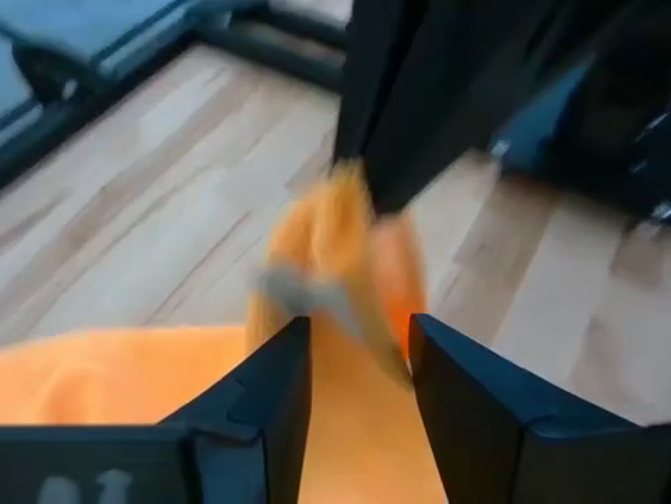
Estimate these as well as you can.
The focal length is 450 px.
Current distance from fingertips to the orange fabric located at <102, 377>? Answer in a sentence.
The orange fabric located at <102, 377> lies roughly 7.5 in from the fingertips.
